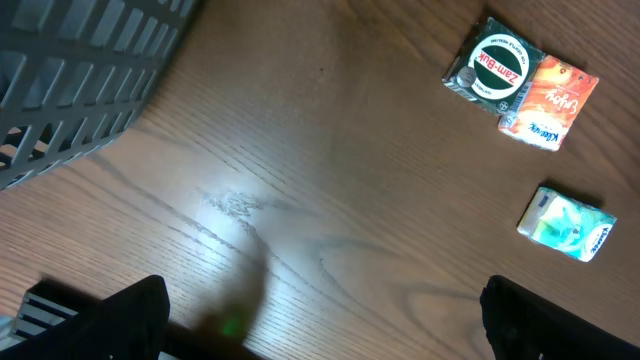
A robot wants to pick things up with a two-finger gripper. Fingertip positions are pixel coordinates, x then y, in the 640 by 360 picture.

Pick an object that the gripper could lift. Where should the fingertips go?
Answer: [[540, 250], [576, 190]]

